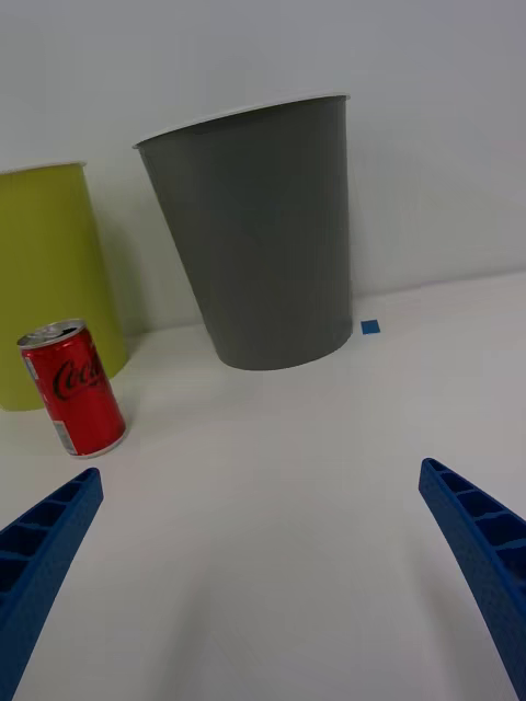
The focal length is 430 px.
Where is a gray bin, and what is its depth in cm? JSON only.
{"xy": [260, 225], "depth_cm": 36.1}
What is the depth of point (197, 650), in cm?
19.2
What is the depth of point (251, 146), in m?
0.326
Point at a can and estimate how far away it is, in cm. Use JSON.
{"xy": [68, 370], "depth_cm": 31.9}
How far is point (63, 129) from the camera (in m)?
0.509
